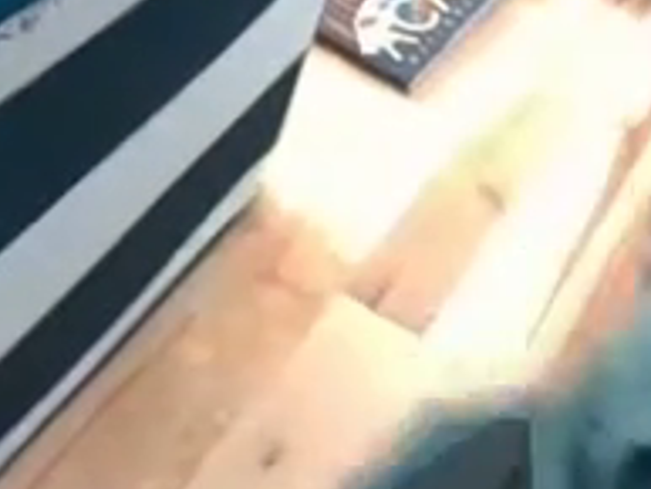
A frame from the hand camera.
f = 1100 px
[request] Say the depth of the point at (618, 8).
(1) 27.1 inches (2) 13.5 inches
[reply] 1
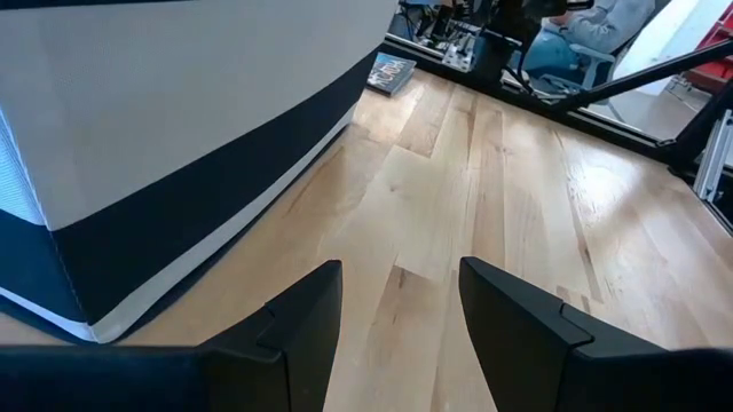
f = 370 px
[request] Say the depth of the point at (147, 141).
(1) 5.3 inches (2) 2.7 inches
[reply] 1
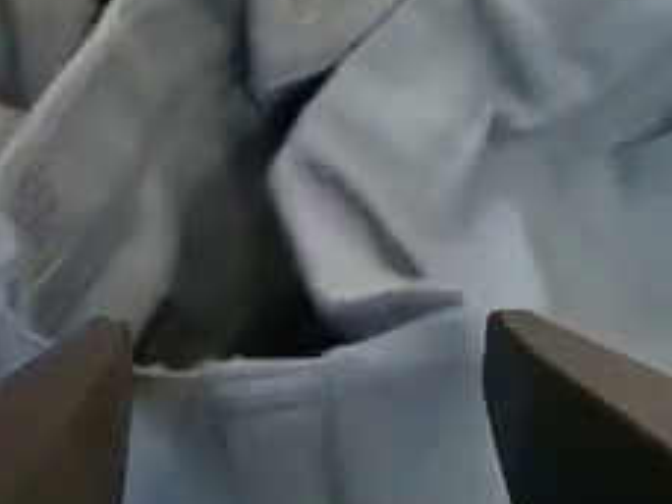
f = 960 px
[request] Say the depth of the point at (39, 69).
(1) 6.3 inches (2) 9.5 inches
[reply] 2
